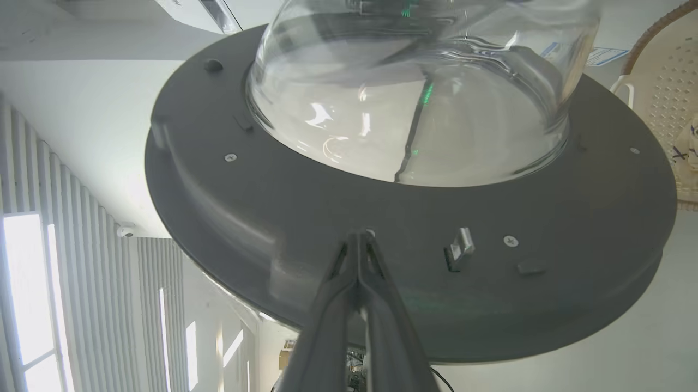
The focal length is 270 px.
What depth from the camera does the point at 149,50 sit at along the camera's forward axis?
44.55 inches

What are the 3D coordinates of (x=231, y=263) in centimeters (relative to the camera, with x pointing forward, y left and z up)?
(11.6, 4.9, -3.0)

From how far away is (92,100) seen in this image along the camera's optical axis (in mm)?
1189

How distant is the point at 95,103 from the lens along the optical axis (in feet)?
3.922

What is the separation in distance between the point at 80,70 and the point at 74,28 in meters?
0.269

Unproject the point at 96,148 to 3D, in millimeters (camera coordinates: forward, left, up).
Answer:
(1353, 1289, 243)

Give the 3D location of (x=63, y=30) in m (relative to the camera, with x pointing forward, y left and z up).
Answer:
(1.152, 1.296, 0.760)

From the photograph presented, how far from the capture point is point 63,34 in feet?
3.772

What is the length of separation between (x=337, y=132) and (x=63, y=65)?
63.66 inches

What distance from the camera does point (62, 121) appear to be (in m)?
1.238

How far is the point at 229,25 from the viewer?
0.415m

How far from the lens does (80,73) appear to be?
1.112 m

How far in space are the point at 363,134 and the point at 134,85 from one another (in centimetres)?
145.3

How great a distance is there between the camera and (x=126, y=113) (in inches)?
48.63

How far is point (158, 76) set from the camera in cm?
113.4
